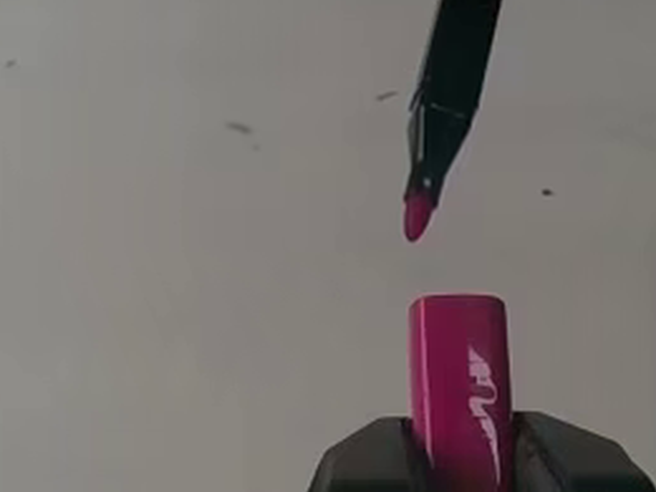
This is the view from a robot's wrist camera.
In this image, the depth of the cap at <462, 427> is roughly 9.3 cm.
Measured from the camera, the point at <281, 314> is 19.0 cm away.
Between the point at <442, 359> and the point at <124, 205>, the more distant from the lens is the point at <124, 205>.
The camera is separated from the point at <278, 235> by 20.4 cm.
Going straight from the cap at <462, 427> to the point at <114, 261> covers 12.5 cm.
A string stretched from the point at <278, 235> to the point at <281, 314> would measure 2.0 cm.
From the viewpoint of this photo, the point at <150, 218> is 21.1 cm away.
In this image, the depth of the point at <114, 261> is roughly 20.5 cm.
